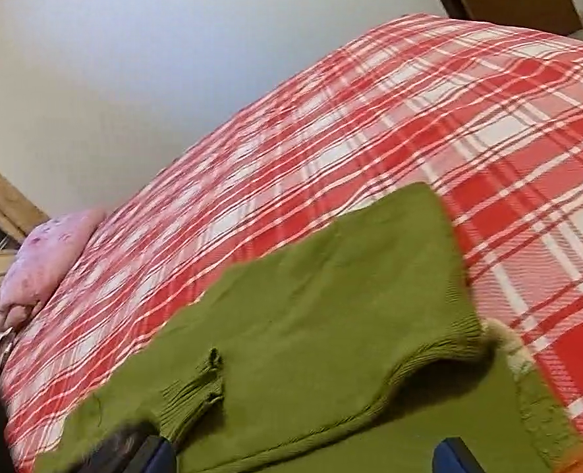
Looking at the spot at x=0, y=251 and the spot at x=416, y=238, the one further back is the spot at x=0, y=251.
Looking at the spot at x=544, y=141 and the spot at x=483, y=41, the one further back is the spot at x=483, y=41.
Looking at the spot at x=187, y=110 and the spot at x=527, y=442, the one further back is the spot at x=187, y=110.
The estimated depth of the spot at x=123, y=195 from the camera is 235 centimetres.
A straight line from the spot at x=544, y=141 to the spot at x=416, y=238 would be 15 centimetres long.
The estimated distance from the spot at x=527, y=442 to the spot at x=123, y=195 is 251 centimetres.
